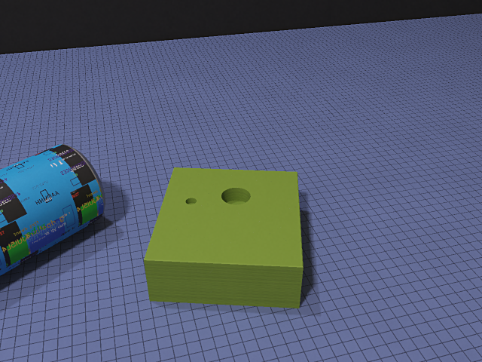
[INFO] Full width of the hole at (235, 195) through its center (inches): 0.9
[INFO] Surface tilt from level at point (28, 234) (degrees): 84
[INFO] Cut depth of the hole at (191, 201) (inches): 0.2
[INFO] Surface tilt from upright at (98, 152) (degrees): 90
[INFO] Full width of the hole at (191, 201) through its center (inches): 0.3
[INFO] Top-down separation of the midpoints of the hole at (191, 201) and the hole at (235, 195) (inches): 1.3
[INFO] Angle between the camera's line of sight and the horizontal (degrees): 34
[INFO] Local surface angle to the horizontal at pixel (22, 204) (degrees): 49
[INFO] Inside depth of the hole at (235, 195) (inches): 0.5
